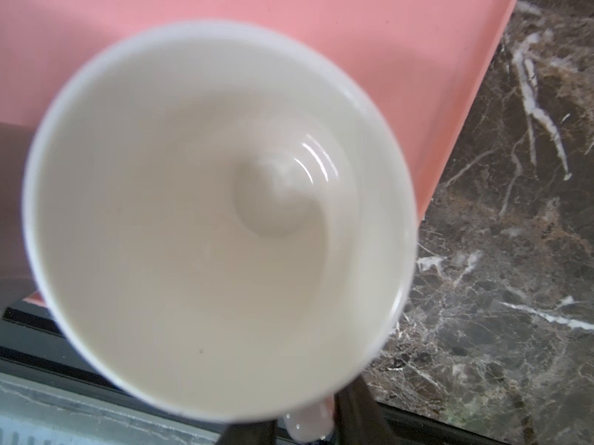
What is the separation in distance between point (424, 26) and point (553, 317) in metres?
0.203

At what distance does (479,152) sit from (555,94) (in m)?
0.053

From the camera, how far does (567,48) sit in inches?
5.36

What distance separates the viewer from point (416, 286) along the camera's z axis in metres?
0.167

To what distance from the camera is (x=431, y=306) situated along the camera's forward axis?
170mm

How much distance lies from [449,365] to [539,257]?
94 millimetres

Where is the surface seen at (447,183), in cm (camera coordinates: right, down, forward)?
(9.5, -2.3, 15.3)

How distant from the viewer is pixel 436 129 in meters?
0.142

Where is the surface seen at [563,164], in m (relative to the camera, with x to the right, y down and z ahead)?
(0.168, -0.035, 0.149)

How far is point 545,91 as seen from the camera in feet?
0.463

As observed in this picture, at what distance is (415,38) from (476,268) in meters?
0.140

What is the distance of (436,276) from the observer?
0.544ft

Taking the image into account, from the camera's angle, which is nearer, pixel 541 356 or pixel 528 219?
pixel 528 219

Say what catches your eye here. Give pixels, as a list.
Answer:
- pale pink cup (202, 216)

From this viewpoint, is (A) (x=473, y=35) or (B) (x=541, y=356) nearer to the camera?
(A) (x=473, y=35)

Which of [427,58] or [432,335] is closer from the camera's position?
[427,58]

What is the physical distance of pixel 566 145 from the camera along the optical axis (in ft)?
0.481

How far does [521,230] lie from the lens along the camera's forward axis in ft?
0.519
